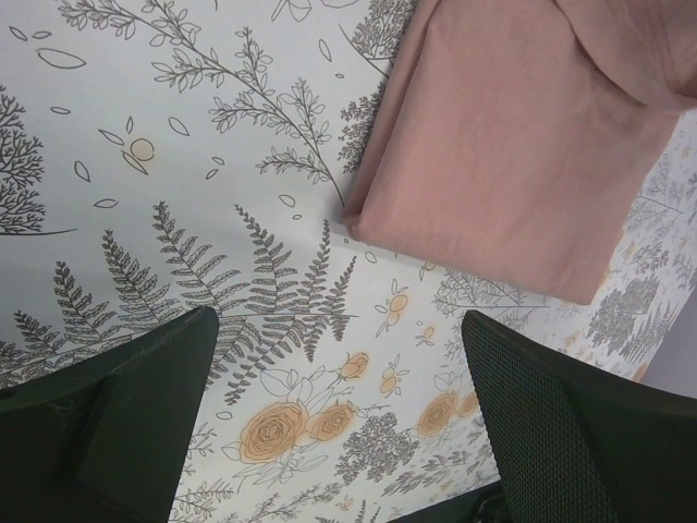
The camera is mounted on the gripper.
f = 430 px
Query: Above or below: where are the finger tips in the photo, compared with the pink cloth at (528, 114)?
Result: The finger tips appear below the pink cloth at (528, 114) in the photo.
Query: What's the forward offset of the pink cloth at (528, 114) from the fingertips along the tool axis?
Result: It's 11.8 centimetres.
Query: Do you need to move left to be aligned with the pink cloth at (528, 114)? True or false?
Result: False.
